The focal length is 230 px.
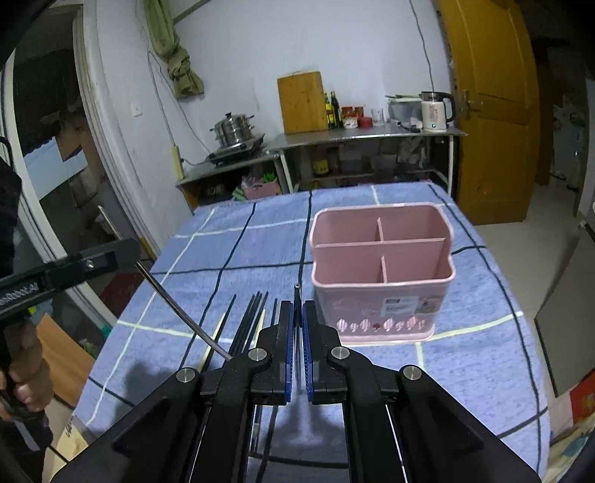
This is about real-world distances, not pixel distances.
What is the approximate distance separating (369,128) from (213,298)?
1.352 m

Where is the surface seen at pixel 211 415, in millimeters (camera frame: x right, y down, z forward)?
(-24, 48, 47)

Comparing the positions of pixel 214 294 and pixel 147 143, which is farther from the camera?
pixel 147 143

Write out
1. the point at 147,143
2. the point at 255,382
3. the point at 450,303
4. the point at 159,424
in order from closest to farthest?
the point at 159,424 < the point at 255,382 < the point at 450,303 < the point at 147,143

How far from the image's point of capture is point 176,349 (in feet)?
1.012

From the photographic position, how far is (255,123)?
155.2 centimetres

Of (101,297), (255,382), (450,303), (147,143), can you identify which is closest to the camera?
(255,382)

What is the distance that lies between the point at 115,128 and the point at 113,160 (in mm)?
190

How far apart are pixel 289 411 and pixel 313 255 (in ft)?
0.595

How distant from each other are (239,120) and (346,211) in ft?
4.328

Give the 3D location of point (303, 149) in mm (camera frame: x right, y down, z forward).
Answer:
(43, -625, 1491)

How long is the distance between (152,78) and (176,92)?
266mm

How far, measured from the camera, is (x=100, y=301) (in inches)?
31.87

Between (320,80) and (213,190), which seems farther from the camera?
(213,190)

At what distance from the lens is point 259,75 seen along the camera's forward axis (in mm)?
1329

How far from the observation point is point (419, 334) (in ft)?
0.790

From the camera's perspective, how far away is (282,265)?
416 millimetres

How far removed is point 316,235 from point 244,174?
4.297ft

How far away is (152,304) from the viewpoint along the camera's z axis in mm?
404

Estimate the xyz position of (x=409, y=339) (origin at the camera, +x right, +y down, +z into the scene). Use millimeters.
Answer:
(140, 120, 245)

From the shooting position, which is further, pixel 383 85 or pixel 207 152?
pixel 207 152

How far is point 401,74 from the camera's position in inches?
46.08

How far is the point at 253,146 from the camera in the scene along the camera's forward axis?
130.7 centimetres
